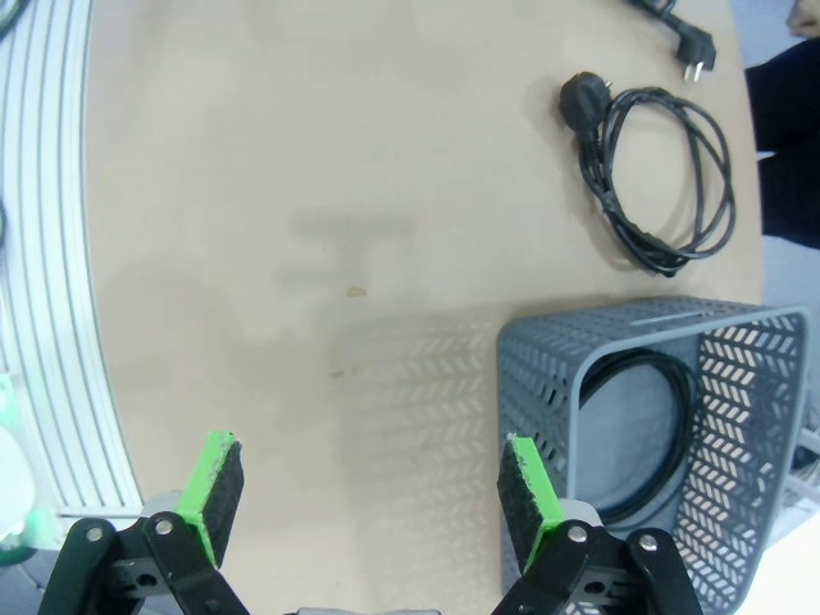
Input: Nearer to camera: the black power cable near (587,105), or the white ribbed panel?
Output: The black power cable.
